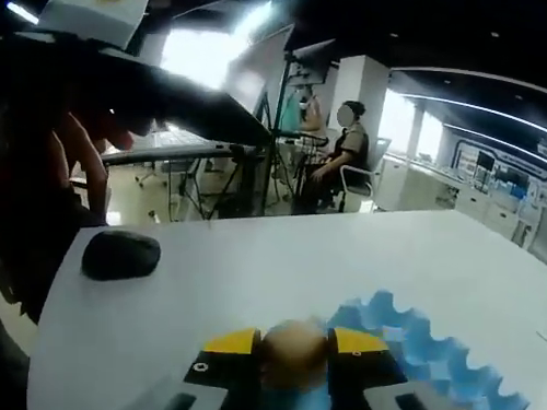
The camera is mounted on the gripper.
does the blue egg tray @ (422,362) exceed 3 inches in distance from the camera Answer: Yes
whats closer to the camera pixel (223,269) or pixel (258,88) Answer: Pixel (223,269)
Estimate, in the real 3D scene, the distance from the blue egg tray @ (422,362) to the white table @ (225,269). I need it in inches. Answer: Approximately 8.4 inches
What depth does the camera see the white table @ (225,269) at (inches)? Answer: Approximately 9.7 inches
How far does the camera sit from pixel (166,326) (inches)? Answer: Approximately 6.2 inches
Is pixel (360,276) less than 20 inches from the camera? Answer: Yes
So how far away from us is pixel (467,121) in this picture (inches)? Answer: Approximately 155.9 inches
